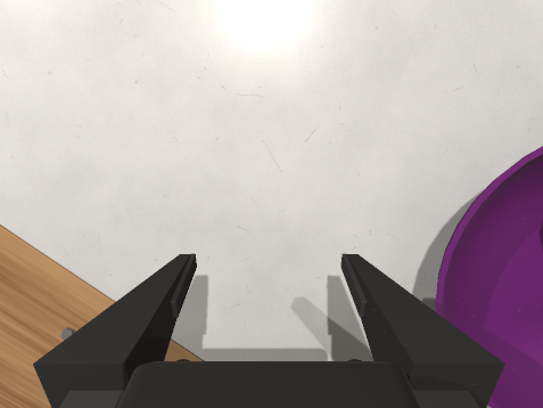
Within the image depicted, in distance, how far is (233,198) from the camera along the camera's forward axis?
0.156 metres

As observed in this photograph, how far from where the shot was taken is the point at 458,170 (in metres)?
0.156

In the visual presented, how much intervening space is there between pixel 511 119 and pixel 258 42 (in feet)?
0.425

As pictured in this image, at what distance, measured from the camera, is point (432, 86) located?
14.8cm

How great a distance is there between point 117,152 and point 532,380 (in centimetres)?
24.5

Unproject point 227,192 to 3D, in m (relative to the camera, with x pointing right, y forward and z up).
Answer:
(-0.023, 0.155, 0.006)

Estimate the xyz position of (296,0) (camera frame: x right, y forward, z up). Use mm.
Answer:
(11, 140, 93)

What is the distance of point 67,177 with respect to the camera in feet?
0.499

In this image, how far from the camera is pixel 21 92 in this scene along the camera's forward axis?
144 mm

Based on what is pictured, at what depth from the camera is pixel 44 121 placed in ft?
0.482

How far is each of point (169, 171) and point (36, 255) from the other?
0.084 metres

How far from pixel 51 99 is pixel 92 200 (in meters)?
0.051

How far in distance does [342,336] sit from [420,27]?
163mm

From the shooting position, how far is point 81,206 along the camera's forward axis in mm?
155

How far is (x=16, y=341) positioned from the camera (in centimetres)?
16.6

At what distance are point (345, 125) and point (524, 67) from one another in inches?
3.51

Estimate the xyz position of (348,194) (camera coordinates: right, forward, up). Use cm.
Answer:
(4.0, 15.7, 0.5)

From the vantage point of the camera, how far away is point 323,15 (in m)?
0.142
